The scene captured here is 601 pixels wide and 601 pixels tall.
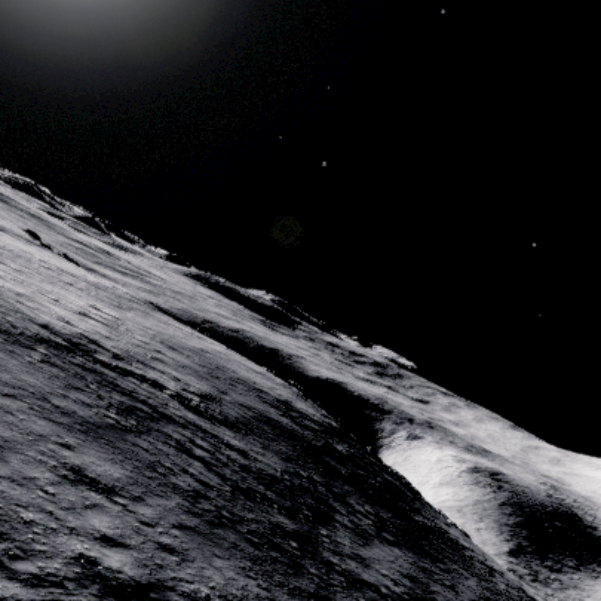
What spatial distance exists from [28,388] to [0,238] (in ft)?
97.9

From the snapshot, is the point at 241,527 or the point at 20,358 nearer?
the point at 241,527

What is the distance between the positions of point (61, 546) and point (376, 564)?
460 inches

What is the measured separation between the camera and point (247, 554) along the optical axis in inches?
455

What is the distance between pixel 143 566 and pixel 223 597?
71.0 inches

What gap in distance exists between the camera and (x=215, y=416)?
20.2 m

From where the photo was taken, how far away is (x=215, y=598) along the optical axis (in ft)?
30.3

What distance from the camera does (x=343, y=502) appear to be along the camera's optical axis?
20019mm

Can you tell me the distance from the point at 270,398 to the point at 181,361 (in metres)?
6.28

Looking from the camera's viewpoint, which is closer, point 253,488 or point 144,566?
point 144,566

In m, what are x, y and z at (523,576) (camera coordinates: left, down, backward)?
(-28.32, 35.23, -56.02)

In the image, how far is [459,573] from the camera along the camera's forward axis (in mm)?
21122

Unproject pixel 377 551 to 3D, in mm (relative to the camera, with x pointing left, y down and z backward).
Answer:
(-2992, 9628, -17366)

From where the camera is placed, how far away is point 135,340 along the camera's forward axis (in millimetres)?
24405

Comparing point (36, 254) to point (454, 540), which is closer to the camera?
point (454, 540)

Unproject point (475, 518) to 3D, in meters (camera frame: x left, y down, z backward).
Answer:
(-28.17, 35.20, -71.82)

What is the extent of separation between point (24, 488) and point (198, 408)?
423 inches

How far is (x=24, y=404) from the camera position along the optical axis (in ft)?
39.7

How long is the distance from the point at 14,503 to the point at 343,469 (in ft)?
60.4

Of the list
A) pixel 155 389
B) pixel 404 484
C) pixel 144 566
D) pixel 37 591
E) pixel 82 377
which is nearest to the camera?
pixel 37 591

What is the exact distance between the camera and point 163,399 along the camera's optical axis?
18.4m

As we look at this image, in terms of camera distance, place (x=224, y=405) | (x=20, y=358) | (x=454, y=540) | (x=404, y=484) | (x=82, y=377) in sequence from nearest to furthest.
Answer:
(x=20, y=358)
(x=82, y=377)
(x=224, y=405)
(x=454, y=540)
(x=404, y=484)

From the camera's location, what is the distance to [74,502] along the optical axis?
9519 mm
